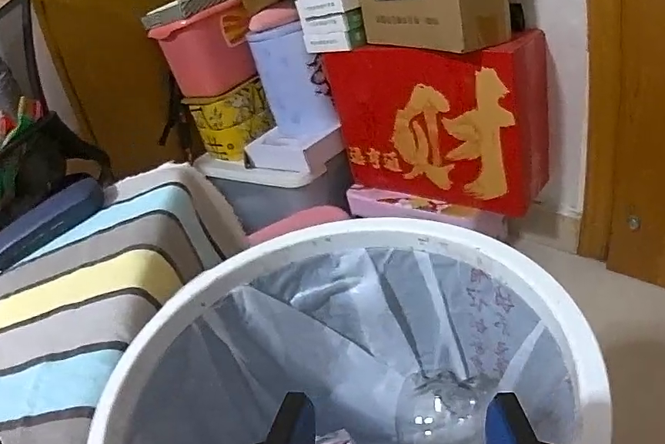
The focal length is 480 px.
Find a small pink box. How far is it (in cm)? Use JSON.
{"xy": [365, 200], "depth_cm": 97.8}
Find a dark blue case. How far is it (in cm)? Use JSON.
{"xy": [75, 203], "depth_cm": 37.7}
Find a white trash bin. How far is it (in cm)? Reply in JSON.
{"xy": [331, 311], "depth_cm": 30.2}
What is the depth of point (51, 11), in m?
0.69
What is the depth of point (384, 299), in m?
0.29
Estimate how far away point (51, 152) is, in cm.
76.2
